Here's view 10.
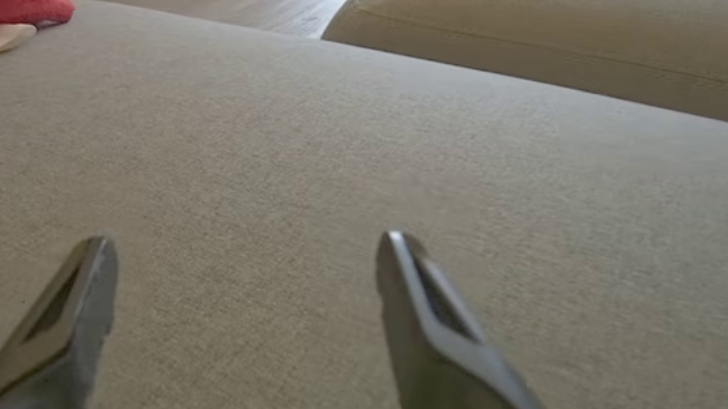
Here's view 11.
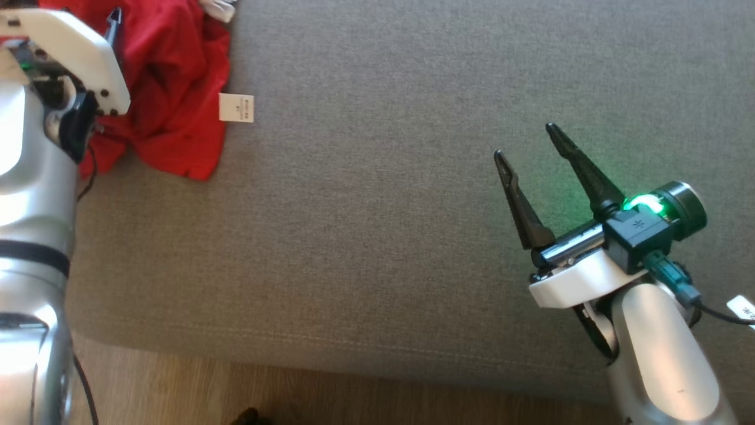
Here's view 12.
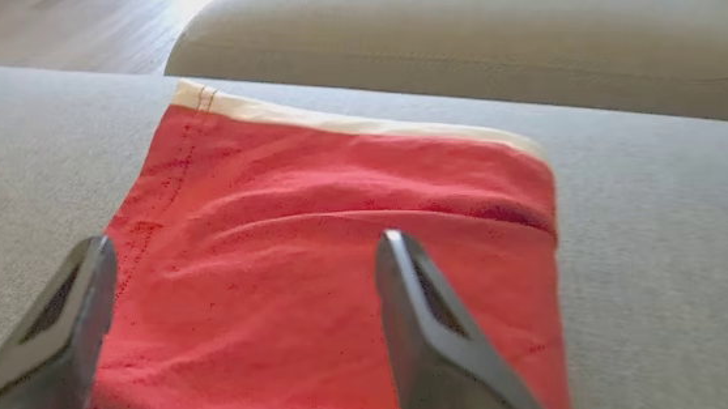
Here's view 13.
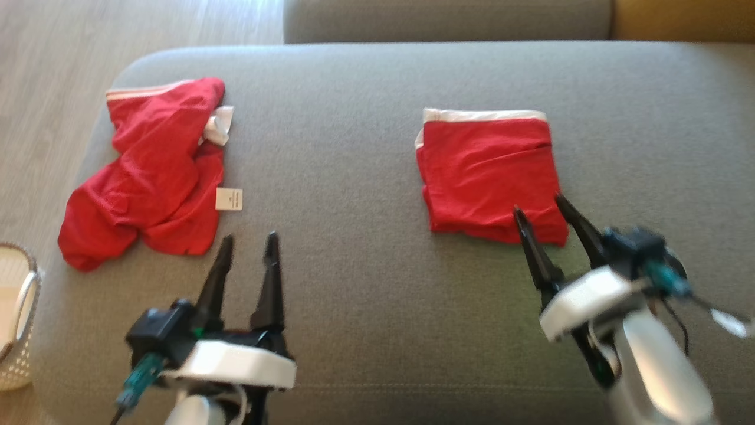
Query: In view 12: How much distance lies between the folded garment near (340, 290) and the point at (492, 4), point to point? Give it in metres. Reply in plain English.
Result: Around 0.501 meters, point to point.
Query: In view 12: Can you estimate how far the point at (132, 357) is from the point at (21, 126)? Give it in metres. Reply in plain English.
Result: Straight line: 0.277 meters.
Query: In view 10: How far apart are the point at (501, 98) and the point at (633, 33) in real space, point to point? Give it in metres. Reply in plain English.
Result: It's about 0.239 meters.
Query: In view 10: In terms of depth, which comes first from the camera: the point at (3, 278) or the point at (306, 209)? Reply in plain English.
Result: Looks like the point at (3, 278).
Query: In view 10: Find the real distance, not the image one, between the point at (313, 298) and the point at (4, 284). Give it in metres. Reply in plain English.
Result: 0.098 meters
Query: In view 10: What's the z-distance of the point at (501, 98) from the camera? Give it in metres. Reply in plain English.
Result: It's roughly 0.335 meters from the lens.
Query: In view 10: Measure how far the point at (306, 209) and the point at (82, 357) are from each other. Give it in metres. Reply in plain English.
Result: My estimate is 0.148 meters.
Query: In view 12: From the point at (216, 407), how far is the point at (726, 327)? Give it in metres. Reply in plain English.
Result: It comes to 0.186 meters.
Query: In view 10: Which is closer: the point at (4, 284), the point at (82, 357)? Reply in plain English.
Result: the point at (82, 357)
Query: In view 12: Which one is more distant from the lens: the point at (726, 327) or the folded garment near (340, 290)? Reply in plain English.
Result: Probably the point at (726, 327).
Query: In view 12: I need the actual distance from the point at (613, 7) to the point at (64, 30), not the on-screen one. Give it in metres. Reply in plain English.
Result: Close to 1.499 meters.
